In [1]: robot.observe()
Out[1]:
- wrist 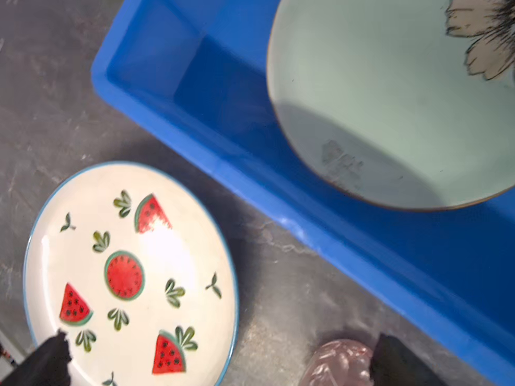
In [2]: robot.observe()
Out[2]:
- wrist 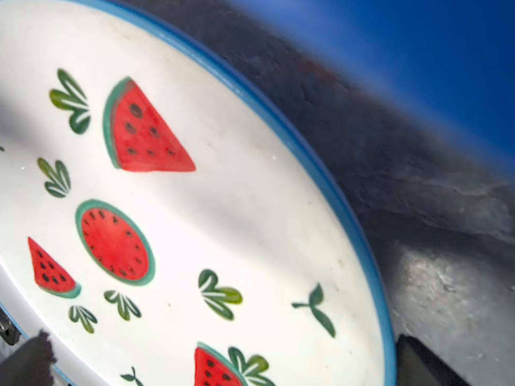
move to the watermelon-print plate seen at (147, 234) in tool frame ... Left: 27mm, up: 1mm and forward: 47mm.
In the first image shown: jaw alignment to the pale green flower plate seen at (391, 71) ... Right: 125mm and up: 25mm.
